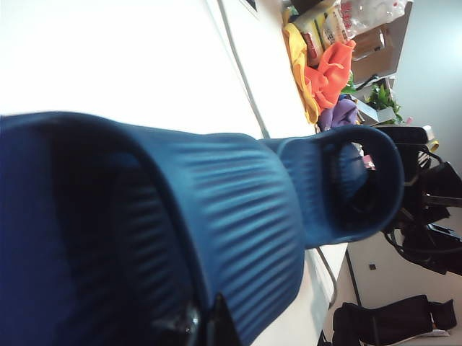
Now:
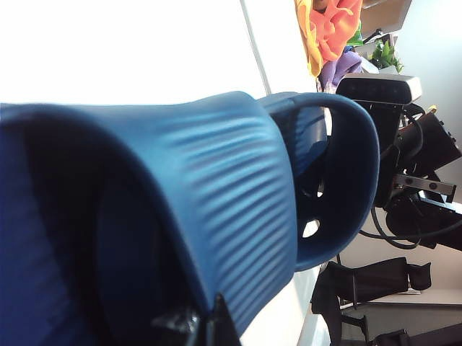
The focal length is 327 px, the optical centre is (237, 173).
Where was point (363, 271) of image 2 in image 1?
[383, 311]
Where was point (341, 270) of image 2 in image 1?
[359, 311]
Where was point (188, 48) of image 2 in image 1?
[199, 114]
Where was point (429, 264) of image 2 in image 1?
[451, 301]
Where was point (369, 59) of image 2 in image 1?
[367, 102]
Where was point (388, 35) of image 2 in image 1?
[383, 79]
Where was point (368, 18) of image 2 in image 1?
[360, 68]
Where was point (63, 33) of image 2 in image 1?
[115, 117]
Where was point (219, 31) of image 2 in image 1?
[223, 97]
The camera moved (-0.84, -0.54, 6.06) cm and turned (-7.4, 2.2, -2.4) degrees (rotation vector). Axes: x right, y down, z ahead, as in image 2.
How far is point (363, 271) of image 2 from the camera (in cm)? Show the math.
Match in image 1: (383, 311)
Lens distortion: small
With the camera's turn undone = (383, 311) rotated by (7.4, -2.2, 2.4) degrees = (357, 267)
Disparity in x = 357 - 363 = -6 px, too small to triangulate
Estimated depth ~ 204.7 cm
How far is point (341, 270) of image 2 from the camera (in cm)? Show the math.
Match in image 1: (359, 311)
Lens distortion: small
With the camera's turn undone = (359, 311) rotated by (7.4, -2.2, 2.4) degrees = (335, 267)
Disparity in x = 335 - 341 = -6 px, too small to triangulate
Estimated depth ~ 202.8 cm
